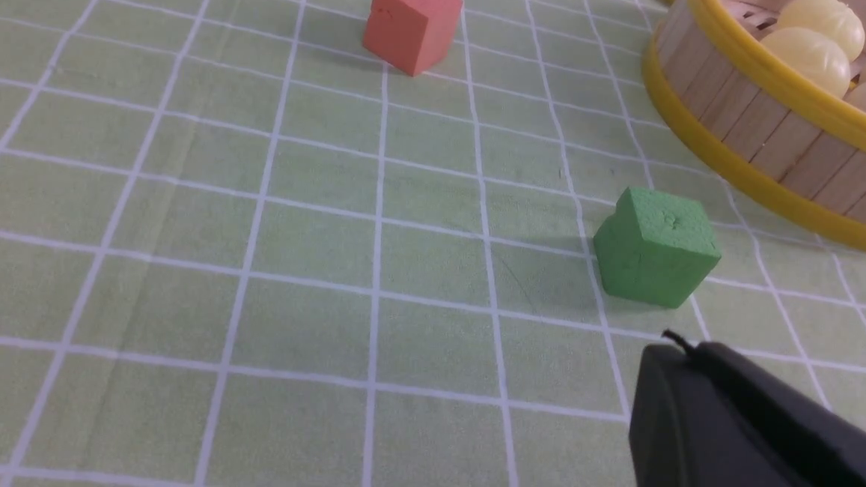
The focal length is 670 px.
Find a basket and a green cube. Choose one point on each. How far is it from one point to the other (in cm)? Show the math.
Basket: at (763, 143), depth ≈ 36.2 cm
Green cube: at (655, 256), depth ≈ 27.4 cm
Offset across the image ≈ 10.4 cm
Depth offset = 36.2 − 27.4 = 8.8 cm
Total distance = √(offset across the image² + depth offset²) = √(10.4² + 8.8²) = 13.6 cm
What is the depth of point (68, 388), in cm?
20.0
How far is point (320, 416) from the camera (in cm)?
21.6
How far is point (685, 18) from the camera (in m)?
0.40
